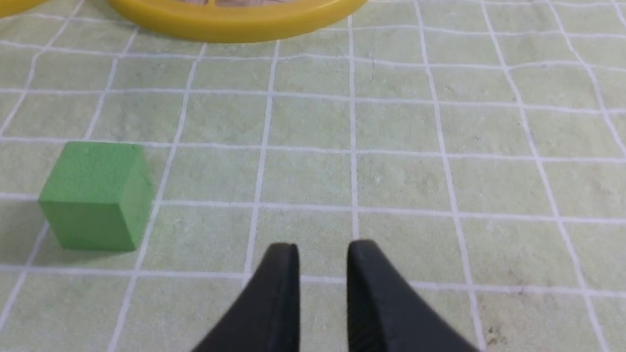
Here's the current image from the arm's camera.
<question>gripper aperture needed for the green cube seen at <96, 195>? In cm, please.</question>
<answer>roughly 5.1 cm</answer>
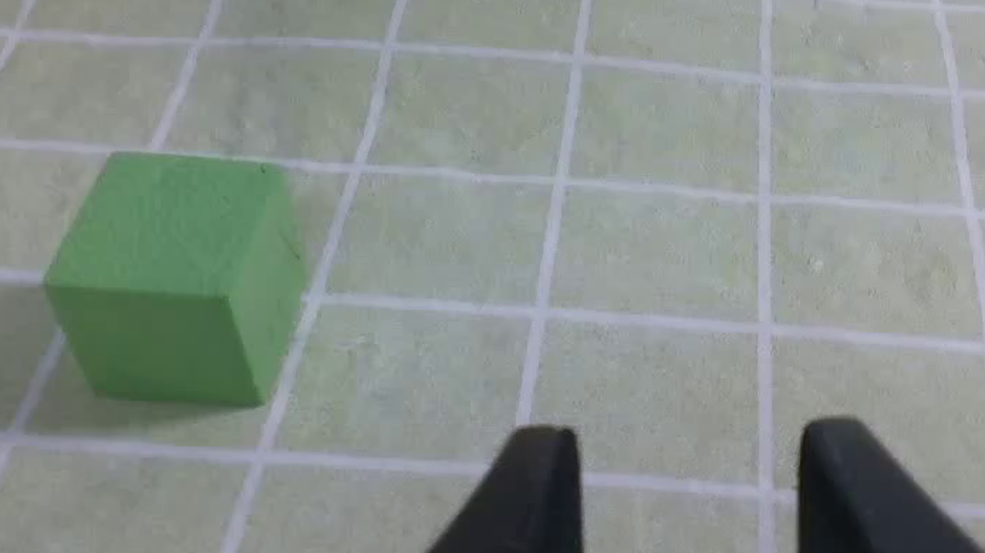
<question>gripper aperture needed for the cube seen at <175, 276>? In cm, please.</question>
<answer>roughly 5.1 cm</answer>
